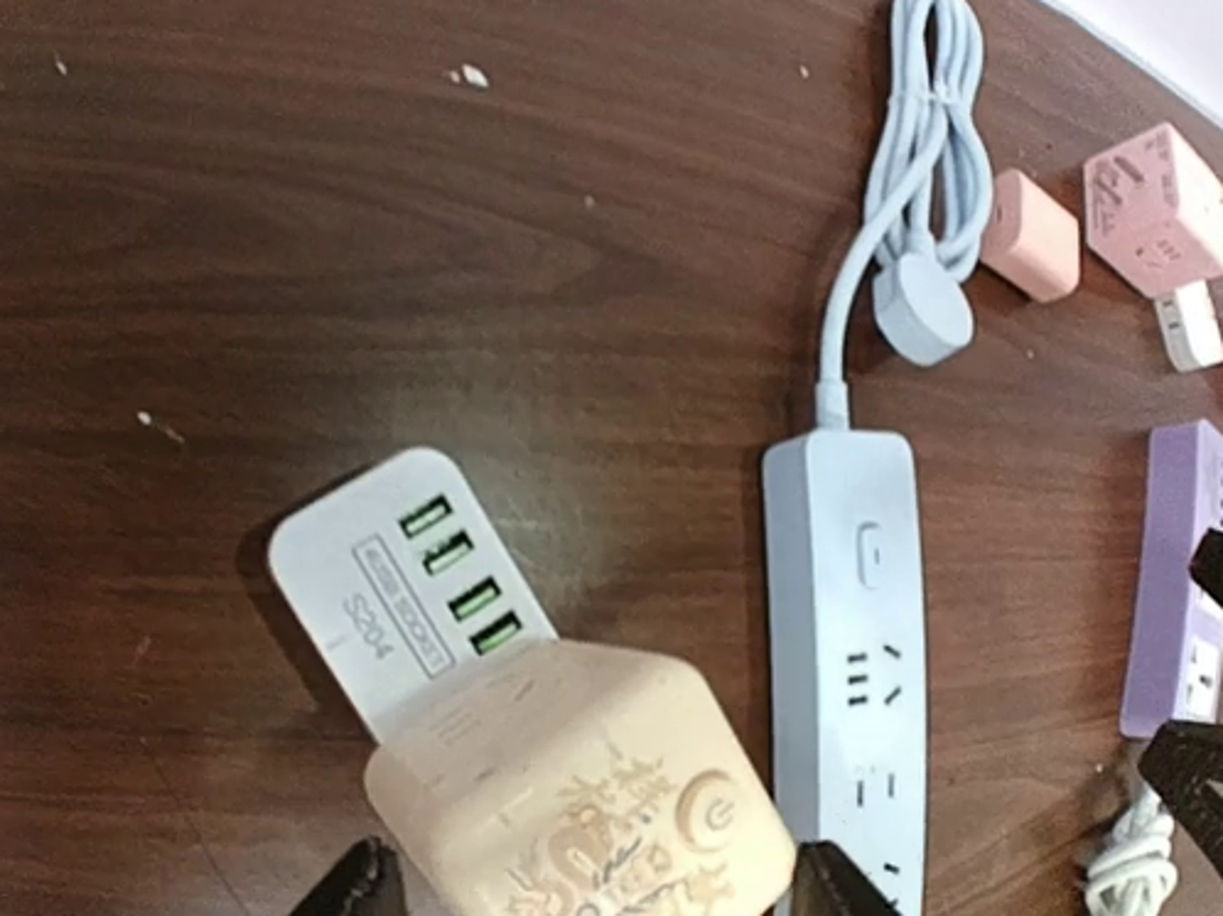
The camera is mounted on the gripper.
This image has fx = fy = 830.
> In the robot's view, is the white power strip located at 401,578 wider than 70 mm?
no
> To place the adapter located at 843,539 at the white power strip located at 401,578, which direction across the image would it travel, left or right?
left
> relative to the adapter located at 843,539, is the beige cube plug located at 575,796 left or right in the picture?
left
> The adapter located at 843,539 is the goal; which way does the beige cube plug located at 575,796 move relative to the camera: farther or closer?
farther
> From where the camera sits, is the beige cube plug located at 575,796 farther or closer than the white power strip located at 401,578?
closer
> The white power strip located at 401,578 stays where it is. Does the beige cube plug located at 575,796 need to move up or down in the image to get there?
up
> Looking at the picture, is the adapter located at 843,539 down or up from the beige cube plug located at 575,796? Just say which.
up
